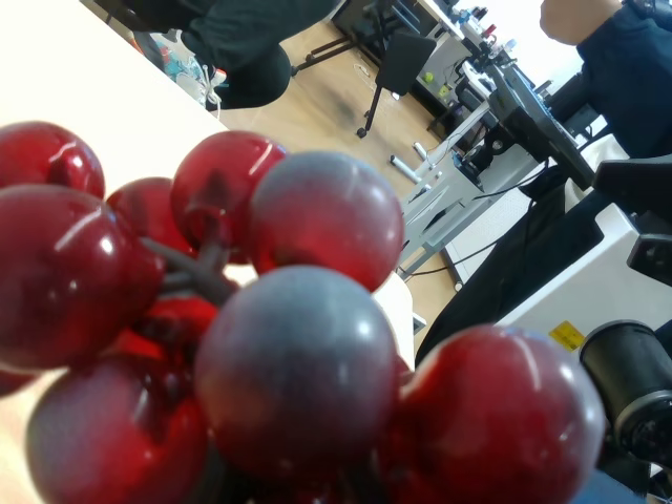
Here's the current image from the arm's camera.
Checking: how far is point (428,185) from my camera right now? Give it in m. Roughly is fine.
About 1.1 m

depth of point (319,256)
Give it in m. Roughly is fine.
About 0.1 m

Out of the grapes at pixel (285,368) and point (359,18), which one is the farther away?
Point (359,18)

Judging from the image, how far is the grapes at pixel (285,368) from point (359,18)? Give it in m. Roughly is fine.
About 3.9 m

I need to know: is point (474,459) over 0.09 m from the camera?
Nope

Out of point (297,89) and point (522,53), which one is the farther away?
Point (522,53)

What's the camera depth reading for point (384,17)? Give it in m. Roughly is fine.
About 3.5 m

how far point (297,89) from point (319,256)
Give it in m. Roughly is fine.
About 3.3 m

